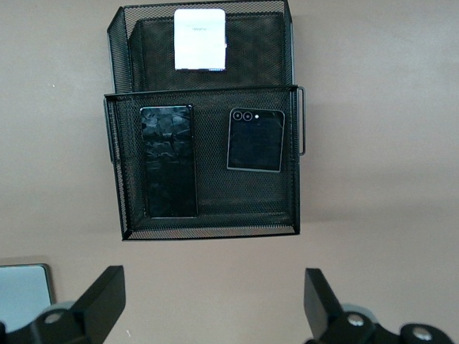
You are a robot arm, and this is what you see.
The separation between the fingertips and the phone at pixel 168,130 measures 29 centimetres.
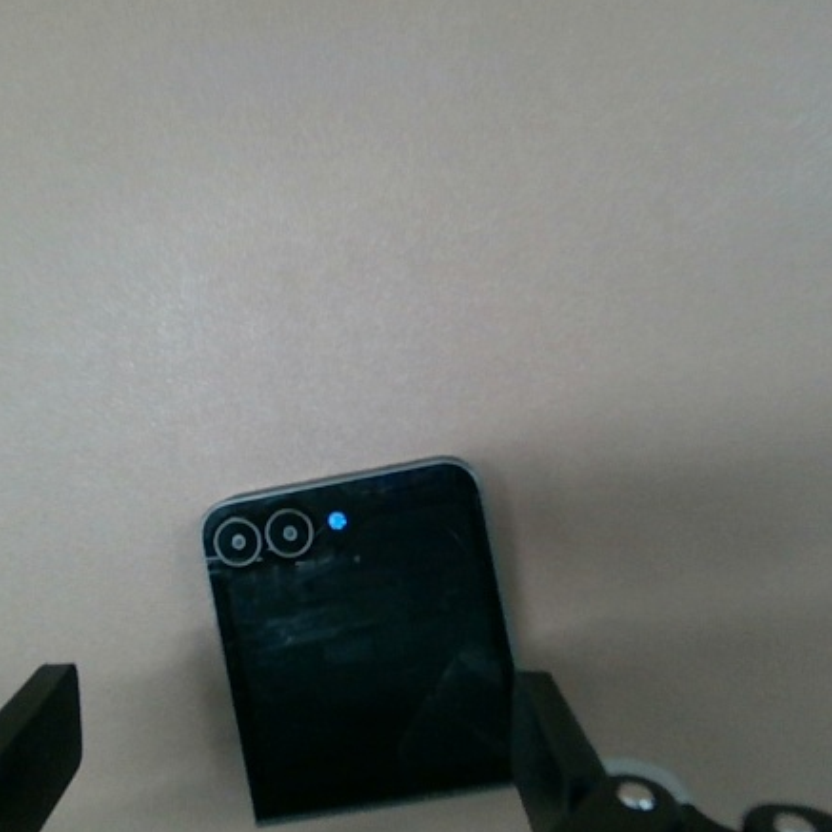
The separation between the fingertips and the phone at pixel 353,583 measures 3 centimetres.
